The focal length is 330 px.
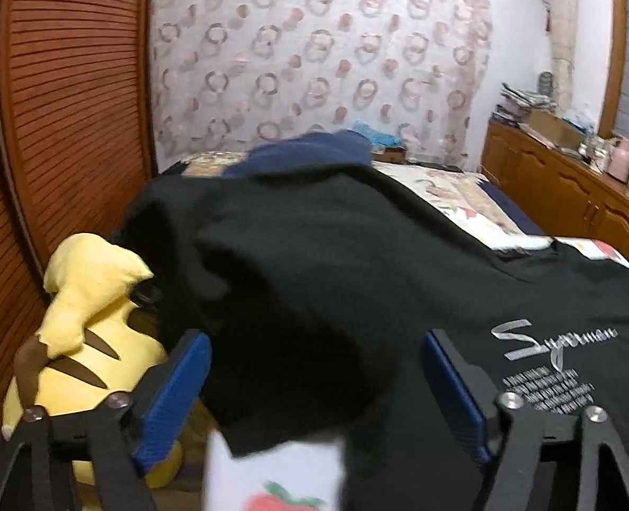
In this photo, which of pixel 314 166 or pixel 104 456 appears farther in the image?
pixel 314 166

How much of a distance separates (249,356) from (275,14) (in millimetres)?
1995

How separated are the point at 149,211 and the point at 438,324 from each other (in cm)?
22.0

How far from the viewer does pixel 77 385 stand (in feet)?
0.849

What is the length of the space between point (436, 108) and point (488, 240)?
6.024 ft

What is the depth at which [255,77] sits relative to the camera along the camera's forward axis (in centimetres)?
172.9

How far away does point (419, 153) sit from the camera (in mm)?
2041

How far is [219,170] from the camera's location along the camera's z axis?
44.62 inches

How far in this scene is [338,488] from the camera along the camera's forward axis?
0.152m

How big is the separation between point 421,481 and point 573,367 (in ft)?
0.604

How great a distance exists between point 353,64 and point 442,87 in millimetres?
598

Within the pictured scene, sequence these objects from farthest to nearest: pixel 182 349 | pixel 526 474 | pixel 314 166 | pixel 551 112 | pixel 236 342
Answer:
1. pixel 551 112
2. pixel 314 166
3. pixel 236 342
4. pixel 182 349
5. pixel 526 474

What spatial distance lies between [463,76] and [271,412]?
7.323ft

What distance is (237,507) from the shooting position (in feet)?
0.448

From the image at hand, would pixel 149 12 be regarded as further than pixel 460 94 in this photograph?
No

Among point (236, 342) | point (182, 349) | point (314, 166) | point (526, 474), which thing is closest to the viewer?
point (526, 474)

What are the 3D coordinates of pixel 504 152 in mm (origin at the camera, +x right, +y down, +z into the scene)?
(1267, -682, 1827)

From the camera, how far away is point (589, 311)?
0.277 m

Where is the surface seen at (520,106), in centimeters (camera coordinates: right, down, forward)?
(130.3, -93.7, 159.7)

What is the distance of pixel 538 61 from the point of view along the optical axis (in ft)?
5.326

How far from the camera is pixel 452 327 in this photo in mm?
250

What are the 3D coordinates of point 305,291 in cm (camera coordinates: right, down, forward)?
(-0.5, 1.9, 17.0)

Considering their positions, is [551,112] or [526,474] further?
[551,112]
